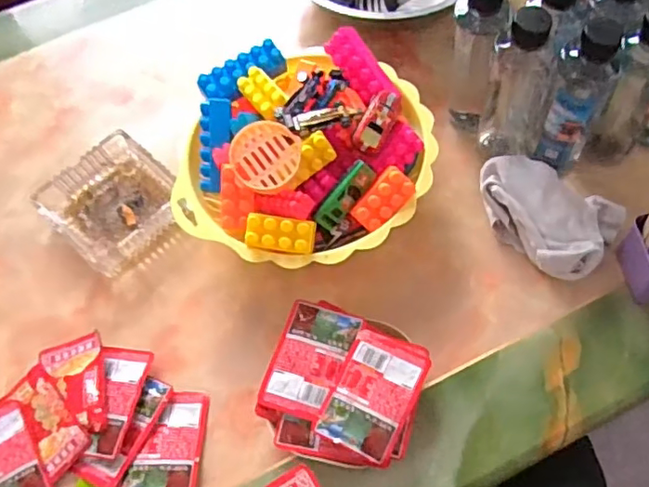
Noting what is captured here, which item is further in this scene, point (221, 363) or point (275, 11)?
point (275, 11)

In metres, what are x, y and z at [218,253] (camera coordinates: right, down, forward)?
(-0.108, 0.011, 0.622)

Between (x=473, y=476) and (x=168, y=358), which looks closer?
(x=473, y=476)

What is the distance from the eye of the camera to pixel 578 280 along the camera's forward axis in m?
0.55

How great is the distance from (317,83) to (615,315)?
361mm

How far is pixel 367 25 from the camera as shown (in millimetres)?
712

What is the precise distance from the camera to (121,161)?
668 millimetres

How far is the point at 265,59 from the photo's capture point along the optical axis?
60.0cm

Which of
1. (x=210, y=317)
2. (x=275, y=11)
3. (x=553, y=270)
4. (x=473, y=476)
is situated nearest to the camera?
(x=473, y=476)

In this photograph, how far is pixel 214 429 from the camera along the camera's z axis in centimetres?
53.1

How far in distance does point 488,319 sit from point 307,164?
0.733 ft

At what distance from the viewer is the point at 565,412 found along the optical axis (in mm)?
490

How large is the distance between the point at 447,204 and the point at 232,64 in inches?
10.14

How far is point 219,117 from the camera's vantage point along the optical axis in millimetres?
574

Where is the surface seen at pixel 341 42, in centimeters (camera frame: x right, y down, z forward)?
(1.9, -20.0, 59.3)

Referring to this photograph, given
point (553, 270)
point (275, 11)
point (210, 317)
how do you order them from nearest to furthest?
point (553, 270) < point (210, 317) < point (275, 11)

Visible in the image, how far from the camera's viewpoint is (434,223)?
592 millimetres

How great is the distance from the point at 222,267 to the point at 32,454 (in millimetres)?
237

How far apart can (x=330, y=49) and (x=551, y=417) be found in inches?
16.23

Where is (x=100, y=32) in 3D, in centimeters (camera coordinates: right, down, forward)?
(-28.0, -26.7, 78.7)

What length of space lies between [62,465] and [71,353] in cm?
10.4

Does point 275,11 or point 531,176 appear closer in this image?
point 531,176

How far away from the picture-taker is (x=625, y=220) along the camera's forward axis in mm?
542
